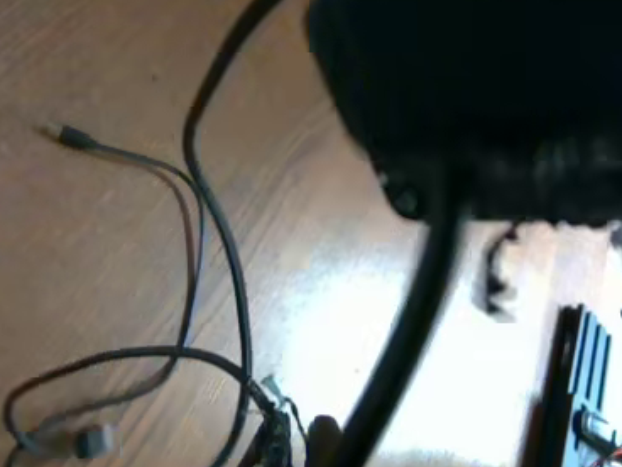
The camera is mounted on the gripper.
Q1. What distance separates the spot at <193, 200> from the camera? I need it in cm. Roughly is fine. Spell it out.
A1. thirty-five centimetres

Q2. Distance between the spot at <245, 0> and the black rail at <577, 366> please
I need it in cm. Roughly is fine. Spell it out.
A2. forty-four centimetres

Q3. Of the spot at <413, 163> and the black rail at <577, 366>, which sits deeper in the scene?
A3. the black rail at <577, 366>

Q4. How far away does the spot at <589, 252> sit from the point where this was shot? I need it in cm. Roughly is fine. Spell it out.
A4. sixty-two centimetres

Q5. Camera distance of the spot at <149, 310>? I need it in cm. Roughly is fine. Spell it out.
A5. thirty-one centimetres

Q6. between the spot at <144, 352> and the spot at <245, 0> which is further from camera
A6. the spot at <245, 0>

Q7. Please tell me the depth of the spot at <4, 190> as seen from the camera. I need it in cm. Roughly is fine. Spell it out.
A7. twenty-nine centimetres

